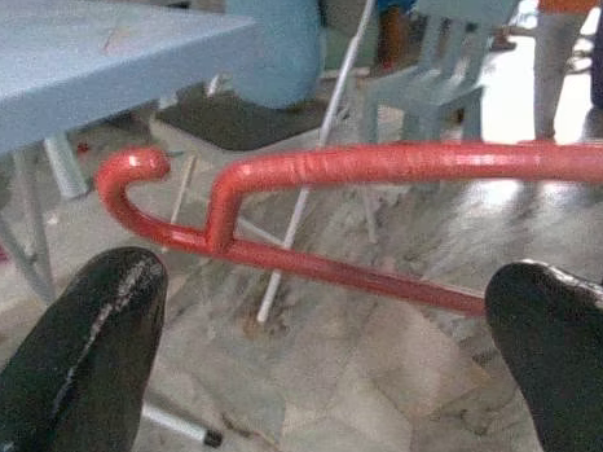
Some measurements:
Need the farther of the point at (185, 74) and the point at (425, 369) from the camera.
Answer: point at (425, 369)
Need the farther of the point at (157, 430) and the point at (1, 64) from the camera.
Answer: point at (157, 430)
Need the farther of the point at (290, 302) and the point at (32, 123) from the camera.
Answer: point at (290, 302)
Tell me the distance from the camera to the point at (44, 67). In m, please.
Answer: 0.461
In the actual world, the point at (1, 64) is how far from the point at (425, 369)? In m, please.
Answer: 0.895
What's the spatial distance between the point at (32, 123) and the point at (290, 302)? In m, please.
Answer: 0.876
